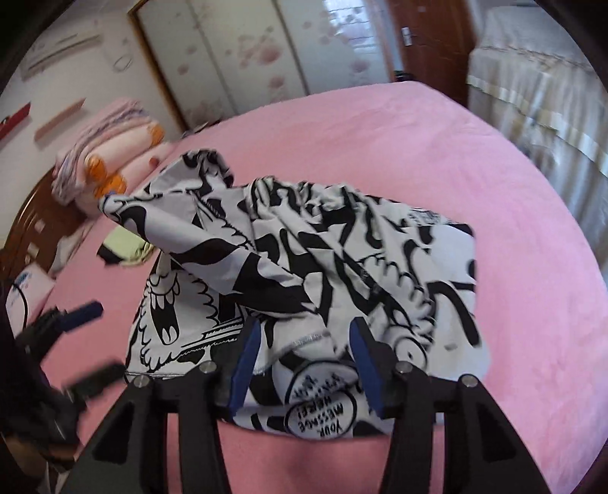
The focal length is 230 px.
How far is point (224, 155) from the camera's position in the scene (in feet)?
2.224

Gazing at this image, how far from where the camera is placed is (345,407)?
13.4cm

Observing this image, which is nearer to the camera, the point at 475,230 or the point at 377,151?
the point at 475,230

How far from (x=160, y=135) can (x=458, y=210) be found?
1627 mm

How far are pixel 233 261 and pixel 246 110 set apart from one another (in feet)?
7.422

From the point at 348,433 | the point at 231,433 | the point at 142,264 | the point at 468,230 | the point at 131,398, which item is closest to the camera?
the point at 131,398

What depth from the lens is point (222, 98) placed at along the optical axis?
173.1cm

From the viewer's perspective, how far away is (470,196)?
243mm

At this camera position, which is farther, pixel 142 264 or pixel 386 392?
pixel 142 264

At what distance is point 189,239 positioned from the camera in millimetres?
139

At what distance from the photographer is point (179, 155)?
104.5 cm

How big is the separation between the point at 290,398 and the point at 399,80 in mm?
2200

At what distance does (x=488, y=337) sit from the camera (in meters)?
0.142

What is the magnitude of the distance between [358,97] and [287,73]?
48.26 inches

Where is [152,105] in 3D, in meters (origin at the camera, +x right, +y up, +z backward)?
(-1.506, 1.545, -1.549)

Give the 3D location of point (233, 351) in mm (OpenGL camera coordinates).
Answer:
(-29, -36, -85)

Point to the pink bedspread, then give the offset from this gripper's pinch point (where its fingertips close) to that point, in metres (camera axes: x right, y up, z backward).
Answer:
(494,171), offset (0.301, 0.180, -0.128)

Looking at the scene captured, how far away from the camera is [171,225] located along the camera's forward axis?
138 mm
